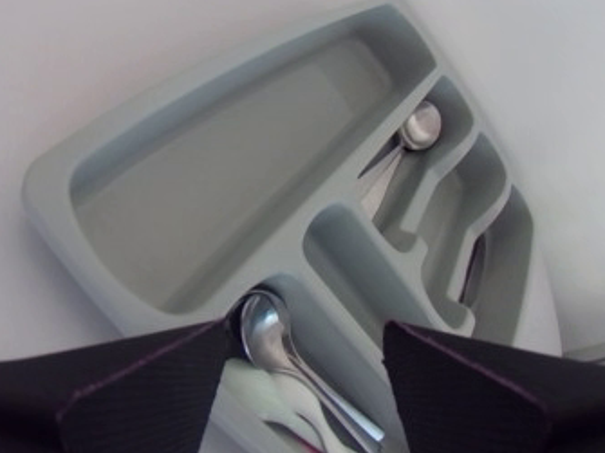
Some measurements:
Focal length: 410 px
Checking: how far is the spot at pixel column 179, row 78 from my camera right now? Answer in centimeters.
17.0 centimeters
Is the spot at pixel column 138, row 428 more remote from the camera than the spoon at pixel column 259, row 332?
Nope
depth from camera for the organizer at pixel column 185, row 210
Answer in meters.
0.196 meters
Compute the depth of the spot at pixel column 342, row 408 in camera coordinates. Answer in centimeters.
20.7 centimeters
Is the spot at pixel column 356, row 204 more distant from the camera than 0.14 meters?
Yep
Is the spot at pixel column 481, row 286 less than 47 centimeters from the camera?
Yep
